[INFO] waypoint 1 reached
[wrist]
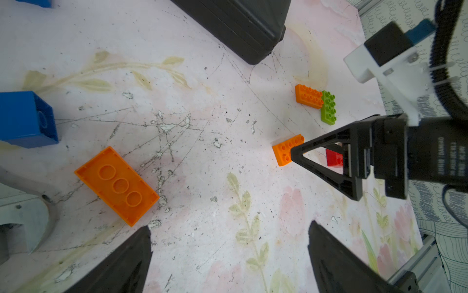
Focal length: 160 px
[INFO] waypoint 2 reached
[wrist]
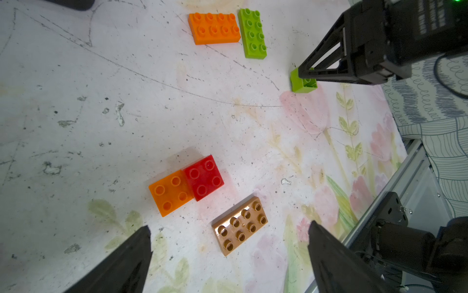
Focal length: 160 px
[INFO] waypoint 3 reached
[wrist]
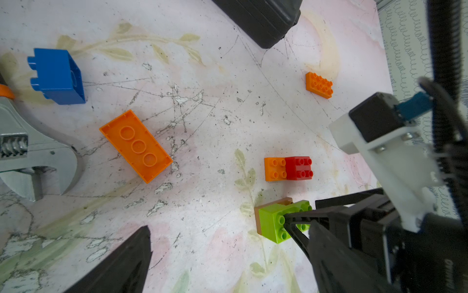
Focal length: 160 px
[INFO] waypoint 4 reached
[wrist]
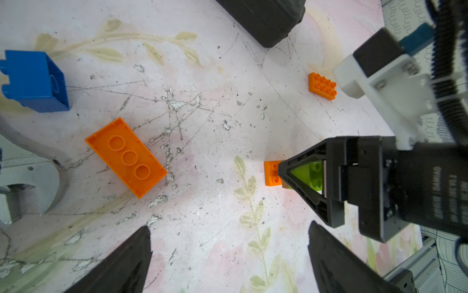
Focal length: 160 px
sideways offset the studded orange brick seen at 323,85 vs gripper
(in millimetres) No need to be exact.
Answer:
right: 168
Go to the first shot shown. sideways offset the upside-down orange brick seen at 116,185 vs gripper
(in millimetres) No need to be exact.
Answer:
left: 101
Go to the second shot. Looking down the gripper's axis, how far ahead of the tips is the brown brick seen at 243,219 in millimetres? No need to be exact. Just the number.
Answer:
71
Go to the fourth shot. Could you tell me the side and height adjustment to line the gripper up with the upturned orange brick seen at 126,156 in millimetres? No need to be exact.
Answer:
left: 92, up: 12
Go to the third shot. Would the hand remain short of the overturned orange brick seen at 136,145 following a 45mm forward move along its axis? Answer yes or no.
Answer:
Yes.
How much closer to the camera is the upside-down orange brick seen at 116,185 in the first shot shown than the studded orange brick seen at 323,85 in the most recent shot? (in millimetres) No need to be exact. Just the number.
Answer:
152
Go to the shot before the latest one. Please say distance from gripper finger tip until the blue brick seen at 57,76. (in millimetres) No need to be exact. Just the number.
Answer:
169
